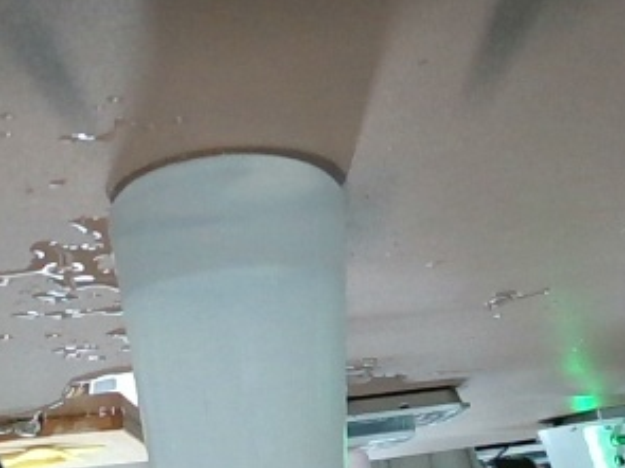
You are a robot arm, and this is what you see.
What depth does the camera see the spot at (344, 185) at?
Its depth is about 25.4 centimetres.
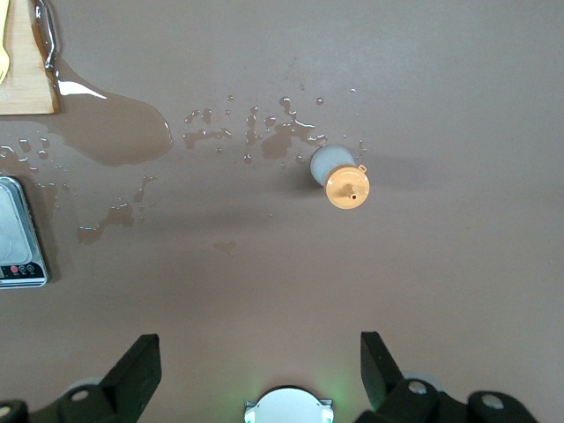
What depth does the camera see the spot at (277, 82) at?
Its depth is about 52.8 centimetres.
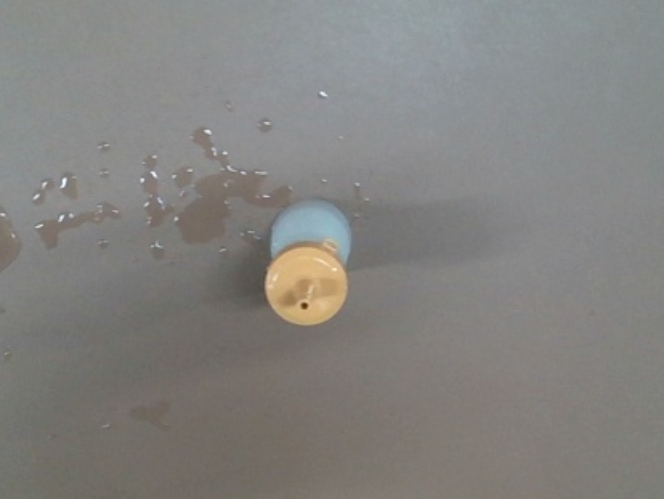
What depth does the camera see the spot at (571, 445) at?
Its depth is about 60.7 centimetres.
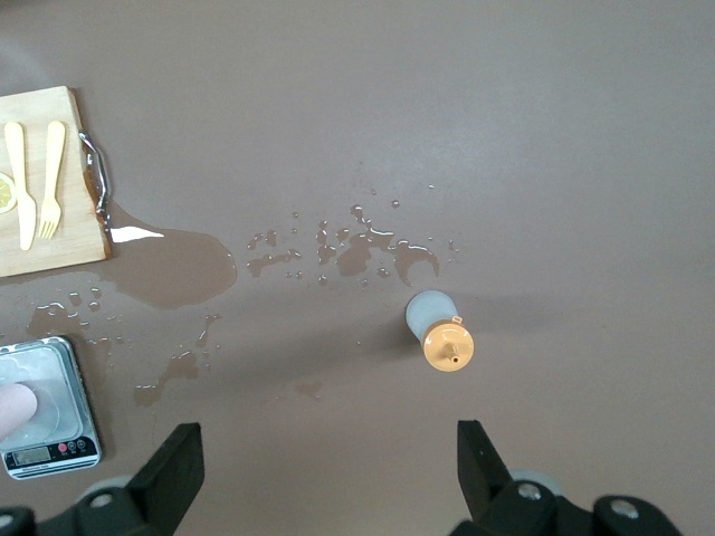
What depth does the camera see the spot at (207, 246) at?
Its depth is about 61.6 centimetres.
